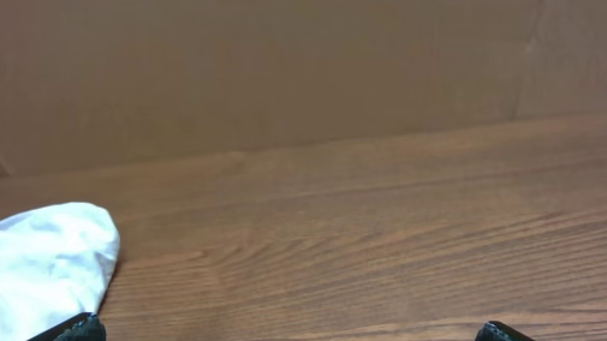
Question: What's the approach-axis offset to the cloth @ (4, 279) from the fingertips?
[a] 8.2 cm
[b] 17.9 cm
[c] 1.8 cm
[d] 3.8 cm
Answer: b

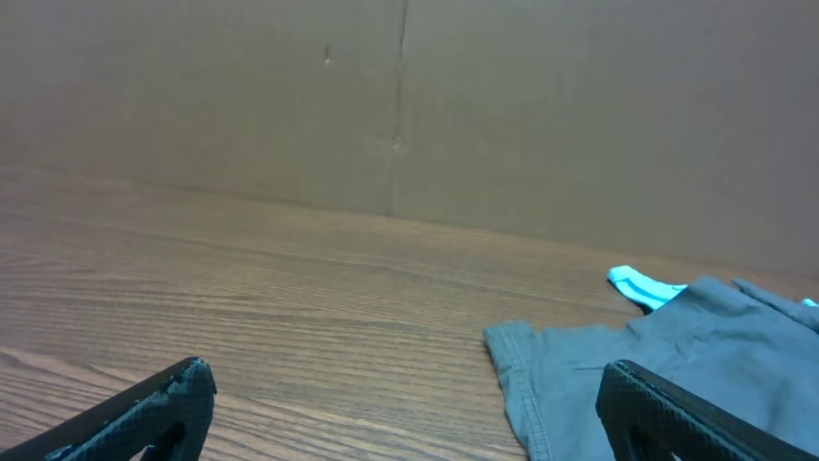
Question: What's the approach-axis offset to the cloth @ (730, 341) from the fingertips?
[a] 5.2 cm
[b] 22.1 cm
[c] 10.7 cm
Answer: b

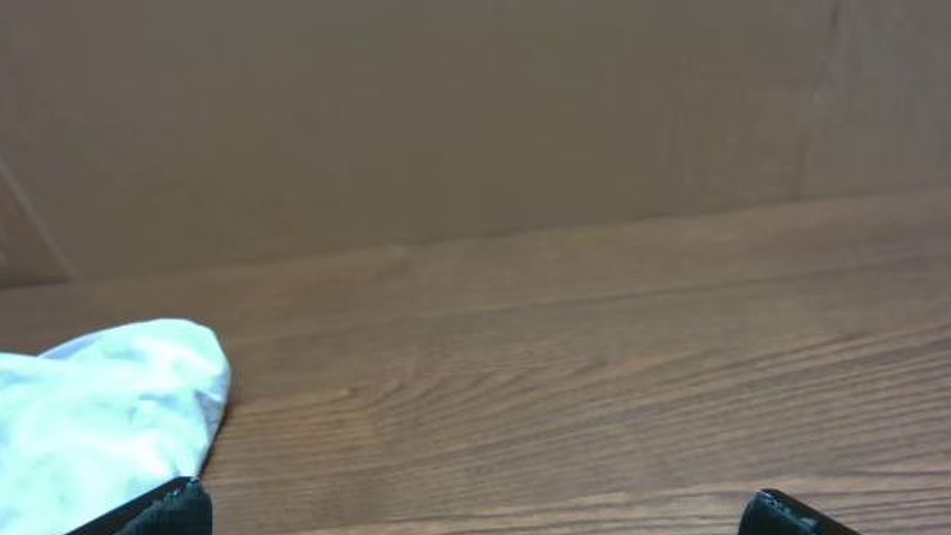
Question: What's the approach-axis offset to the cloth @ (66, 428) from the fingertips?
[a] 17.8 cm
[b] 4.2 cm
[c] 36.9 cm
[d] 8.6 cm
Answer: a

